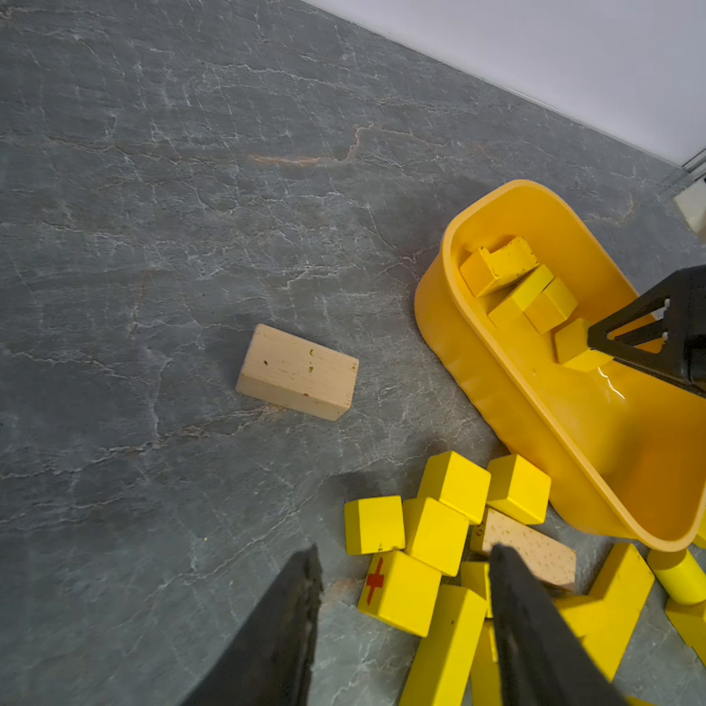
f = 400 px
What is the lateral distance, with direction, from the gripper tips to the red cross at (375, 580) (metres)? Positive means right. -0.011
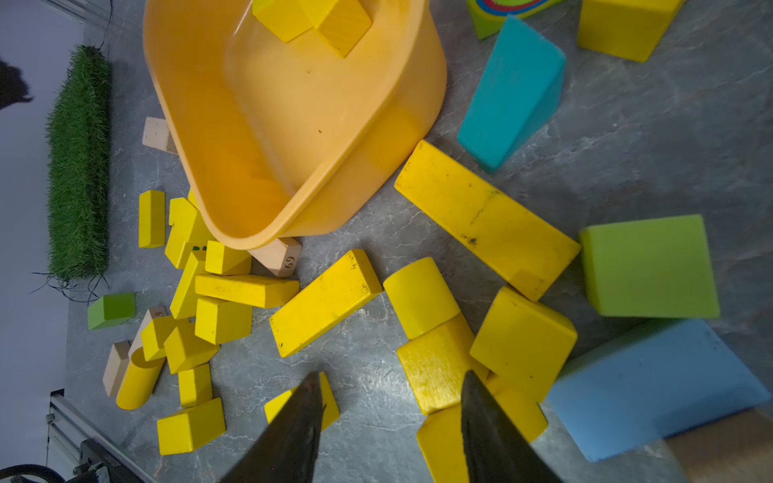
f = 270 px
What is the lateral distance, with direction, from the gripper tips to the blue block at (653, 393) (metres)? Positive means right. +0.095
